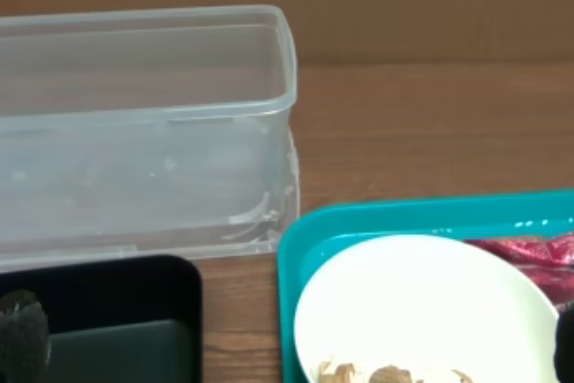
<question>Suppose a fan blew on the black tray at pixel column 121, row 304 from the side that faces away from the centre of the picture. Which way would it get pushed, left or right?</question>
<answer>Right.</answer>
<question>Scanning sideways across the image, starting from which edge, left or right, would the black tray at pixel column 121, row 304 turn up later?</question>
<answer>Right.</answer>
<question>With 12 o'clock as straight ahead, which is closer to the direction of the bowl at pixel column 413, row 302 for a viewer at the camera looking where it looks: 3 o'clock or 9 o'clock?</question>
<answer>3 o'clock.</answer>
